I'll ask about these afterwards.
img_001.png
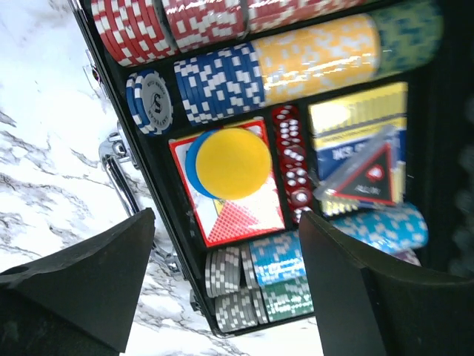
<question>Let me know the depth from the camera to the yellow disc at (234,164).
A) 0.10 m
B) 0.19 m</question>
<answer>B</answer>
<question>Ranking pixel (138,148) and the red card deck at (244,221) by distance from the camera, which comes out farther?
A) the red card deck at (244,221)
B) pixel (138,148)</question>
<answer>A</answer>
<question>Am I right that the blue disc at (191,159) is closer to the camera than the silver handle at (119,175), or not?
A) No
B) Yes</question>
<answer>B</answer>
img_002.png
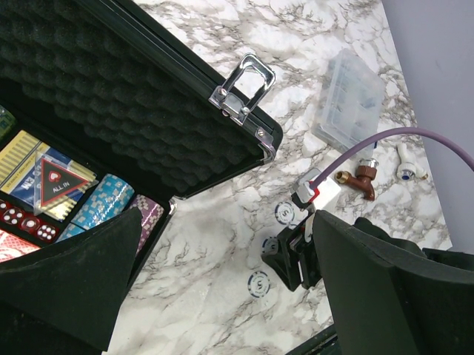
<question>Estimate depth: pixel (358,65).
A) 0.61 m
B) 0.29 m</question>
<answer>A</answer>
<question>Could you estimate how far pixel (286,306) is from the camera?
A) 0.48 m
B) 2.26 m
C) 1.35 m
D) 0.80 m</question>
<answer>A</answer>
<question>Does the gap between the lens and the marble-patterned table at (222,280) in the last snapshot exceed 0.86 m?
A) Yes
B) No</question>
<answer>B</answer>
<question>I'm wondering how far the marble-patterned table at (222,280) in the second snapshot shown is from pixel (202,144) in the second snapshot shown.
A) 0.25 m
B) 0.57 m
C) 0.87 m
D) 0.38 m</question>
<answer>A</answer>
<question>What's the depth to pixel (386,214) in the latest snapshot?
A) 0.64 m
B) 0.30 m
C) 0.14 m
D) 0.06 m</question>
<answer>A</answer>
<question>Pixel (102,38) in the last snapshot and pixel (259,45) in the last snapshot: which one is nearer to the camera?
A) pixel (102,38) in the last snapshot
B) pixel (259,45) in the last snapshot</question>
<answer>A</answer>
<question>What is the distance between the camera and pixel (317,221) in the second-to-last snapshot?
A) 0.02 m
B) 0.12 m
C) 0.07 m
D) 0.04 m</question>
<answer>B</answer>
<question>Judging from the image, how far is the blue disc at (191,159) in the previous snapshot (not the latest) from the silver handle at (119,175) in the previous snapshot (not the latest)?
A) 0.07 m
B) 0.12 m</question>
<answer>A</answer>
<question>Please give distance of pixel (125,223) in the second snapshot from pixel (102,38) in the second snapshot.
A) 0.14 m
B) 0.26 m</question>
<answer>A</answer>
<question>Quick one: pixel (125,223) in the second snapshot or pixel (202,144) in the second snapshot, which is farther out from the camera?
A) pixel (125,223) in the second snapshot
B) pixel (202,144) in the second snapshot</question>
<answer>B</answer>
